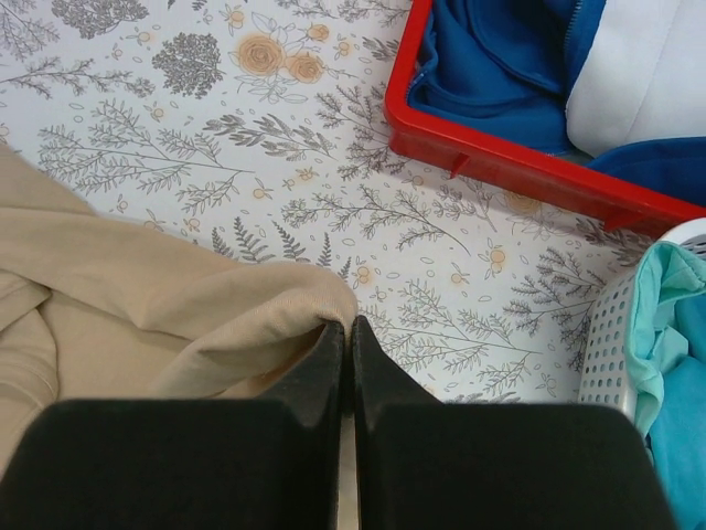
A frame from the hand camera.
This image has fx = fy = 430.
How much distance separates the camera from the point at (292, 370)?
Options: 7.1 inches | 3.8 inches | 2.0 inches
3.8 inches
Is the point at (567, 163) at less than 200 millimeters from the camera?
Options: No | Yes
No
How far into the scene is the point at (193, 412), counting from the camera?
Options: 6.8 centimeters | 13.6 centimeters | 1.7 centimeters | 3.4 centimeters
3.4 centimeters
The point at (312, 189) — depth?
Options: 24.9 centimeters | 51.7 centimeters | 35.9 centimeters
35.9 centimeters
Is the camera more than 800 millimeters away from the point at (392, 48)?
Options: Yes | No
No
